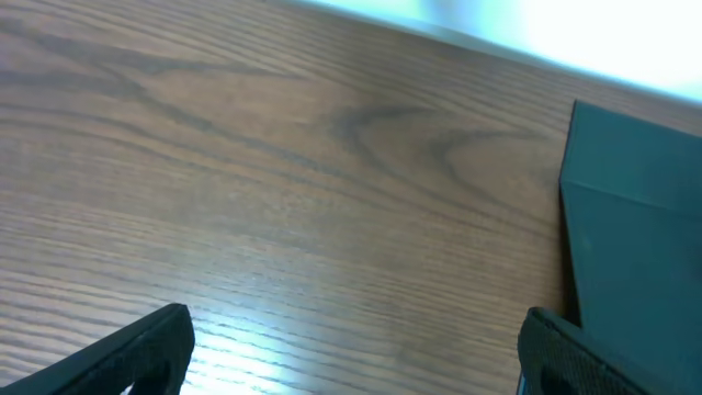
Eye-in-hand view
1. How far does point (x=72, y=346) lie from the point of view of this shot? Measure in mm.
282 mm
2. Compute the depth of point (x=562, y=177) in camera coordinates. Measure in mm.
327 mm
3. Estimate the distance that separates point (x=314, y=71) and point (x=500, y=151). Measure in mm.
184 mm
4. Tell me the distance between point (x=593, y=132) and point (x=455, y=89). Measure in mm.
139 mm
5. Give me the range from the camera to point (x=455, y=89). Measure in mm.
326 mm
